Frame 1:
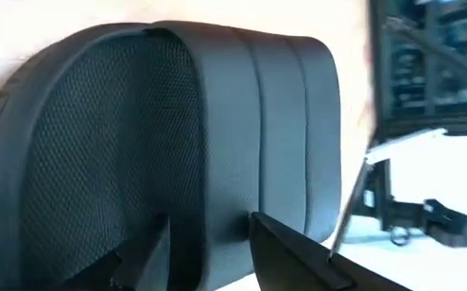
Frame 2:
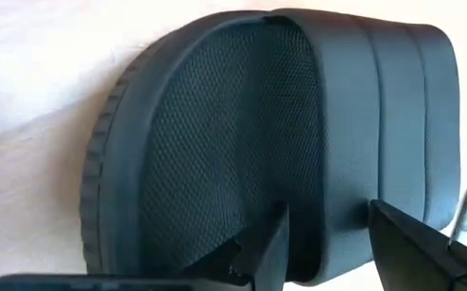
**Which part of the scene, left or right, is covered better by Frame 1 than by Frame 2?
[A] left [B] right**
[B]

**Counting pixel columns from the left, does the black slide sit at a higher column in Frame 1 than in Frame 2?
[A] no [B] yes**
[A]

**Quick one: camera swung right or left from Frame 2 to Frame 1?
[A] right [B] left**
[A]

